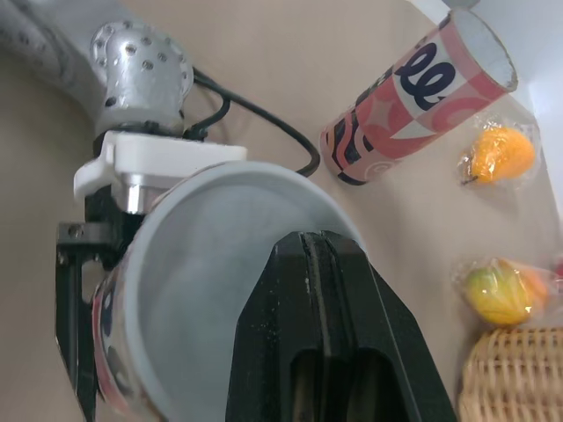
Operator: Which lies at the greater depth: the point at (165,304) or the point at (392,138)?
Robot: point at (392,138)
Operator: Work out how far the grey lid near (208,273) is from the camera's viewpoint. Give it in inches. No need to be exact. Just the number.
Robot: 4
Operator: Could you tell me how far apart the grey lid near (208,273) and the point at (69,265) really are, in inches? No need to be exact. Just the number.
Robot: 4
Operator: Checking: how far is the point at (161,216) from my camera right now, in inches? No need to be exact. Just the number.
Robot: 3
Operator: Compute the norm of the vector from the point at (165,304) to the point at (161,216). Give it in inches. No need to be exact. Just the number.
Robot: 1
